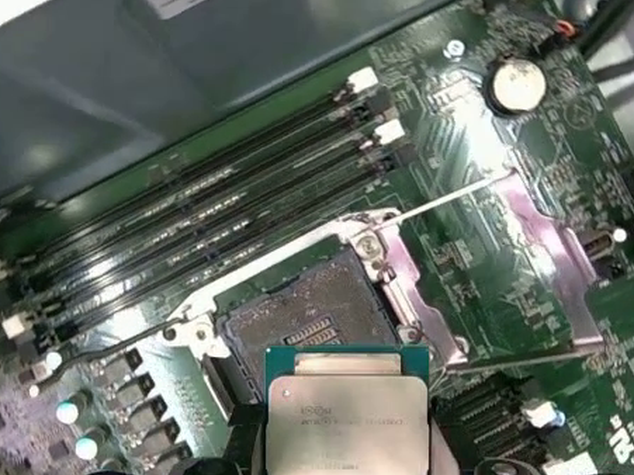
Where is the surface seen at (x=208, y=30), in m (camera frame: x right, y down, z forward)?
(-0.024, -0.047, 0.123)

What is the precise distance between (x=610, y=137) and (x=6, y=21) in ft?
0.70

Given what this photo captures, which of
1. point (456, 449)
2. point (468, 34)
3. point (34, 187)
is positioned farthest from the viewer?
point (468, 34)

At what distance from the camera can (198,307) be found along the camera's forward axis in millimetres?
212

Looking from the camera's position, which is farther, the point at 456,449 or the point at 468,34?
the point at 468,34

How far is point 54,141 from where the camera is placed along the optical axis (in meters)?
0.15

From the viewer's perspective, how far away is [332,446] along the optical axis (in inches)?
5.94

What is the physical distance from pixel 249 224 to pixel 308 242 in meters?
0.02

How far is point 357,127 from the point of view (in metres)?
0.20

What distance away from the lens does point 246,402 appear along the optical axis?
0.21 meters

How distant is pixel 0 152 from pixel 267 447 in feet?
0.34

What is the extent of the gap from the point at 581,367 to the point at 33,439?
212 millimetres

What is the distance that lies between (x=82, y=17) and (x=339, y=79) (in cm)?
12.7

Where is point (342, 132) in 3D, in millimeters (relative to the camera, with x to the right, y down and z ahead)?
(9, -39, 206)

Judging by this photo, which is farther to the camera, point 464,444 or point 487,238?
point 487,238

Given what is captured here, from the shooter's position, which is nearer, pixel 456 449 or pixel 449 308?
pixel 456 449

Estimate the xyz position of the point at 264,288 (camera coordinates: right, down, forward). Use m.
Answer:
(-0.020, 0.019, 0.212)

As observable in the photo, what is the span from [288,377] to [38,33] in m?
0.10

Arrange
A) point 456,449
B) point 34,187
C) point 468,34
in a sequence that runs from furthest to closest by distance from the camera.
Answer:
point 468,34 > point 34,187 > point 456,449

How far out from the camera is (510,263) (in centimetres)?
21.6

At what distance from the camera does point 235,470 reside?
11.2 cm

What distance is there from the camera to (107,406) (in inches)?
8.42

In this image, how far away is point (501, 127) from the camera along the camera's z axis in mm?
212
